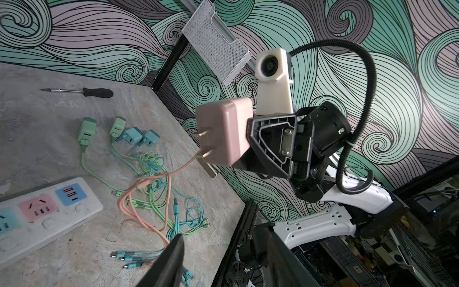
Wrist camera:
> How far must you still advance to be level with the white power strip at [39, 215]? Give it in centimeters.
12.0 centimeters forward.
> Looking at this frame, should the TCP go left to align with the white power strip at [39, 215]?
Yes
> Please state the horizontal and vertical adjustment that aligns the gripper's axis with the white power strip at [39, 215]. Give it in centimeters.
28.8 centimeters left / 11.1 centimeters down.
